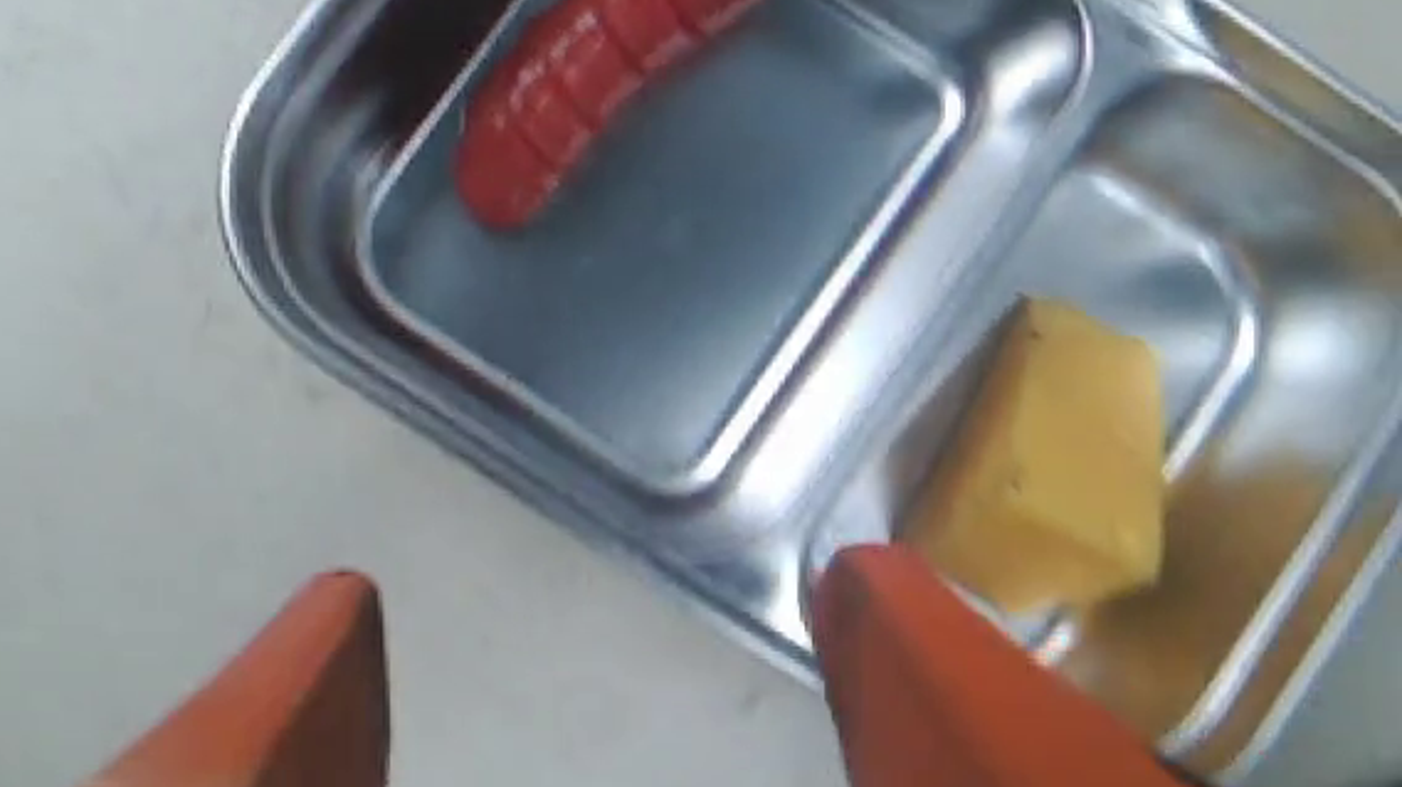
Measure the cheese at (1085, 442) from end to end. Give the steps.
True size: about 6.2 cm
Edges: (1000, 605), (1139, 341)
Size in pixels = sqrt((1139 - 1000)^2 + (605 - 341)^2) = 298 px
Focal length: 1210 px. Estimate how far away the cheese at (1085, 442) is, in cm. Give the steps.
Depth = focal length * true size / size in pixels = 1210 * 6.2 / 298 = 25.2 cm
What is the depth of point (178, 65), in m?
0.27
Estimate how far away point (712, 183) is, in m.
0.28
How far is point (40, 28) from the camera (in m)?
0.27
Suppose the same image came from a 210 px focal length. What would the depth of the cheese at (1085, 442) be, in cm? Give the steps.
Depth = focal length * true size / size in pixels = 210 * 6.2 / 298 = 4.4 cm
